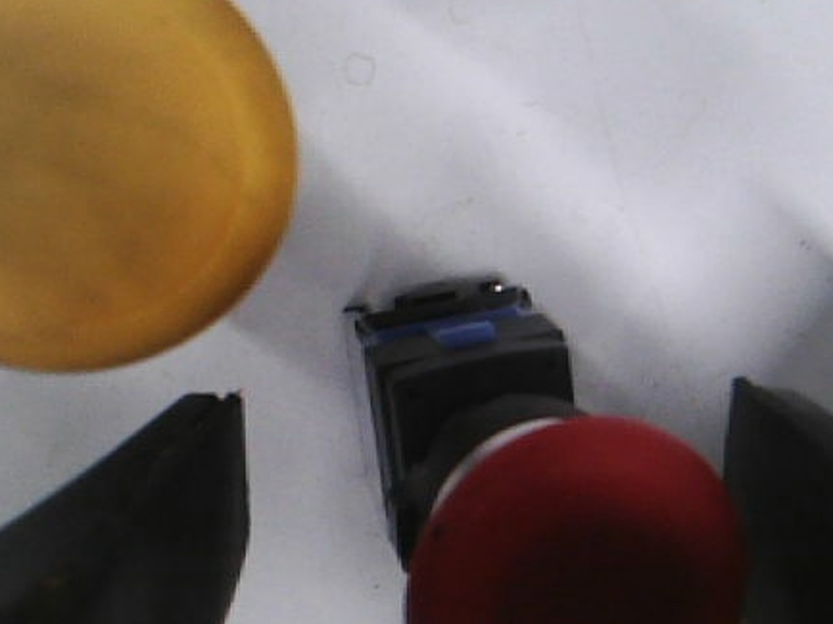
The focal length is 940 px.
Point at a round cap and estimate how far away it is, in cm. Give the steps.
Pixel: (576, 569)
Edges: (411, 578), (743, 578)
Apparent span = 743 − 411 = 332 px
Actual span ≈ 3.7 cm
Depth = focal length × actual span ÷ apparent span = 940 × 3.7 ÷ 332 = 10.5 cm
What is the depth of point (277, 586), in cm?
17.1
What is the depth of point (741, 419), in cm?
12.2
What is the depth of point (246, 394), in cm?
16.4
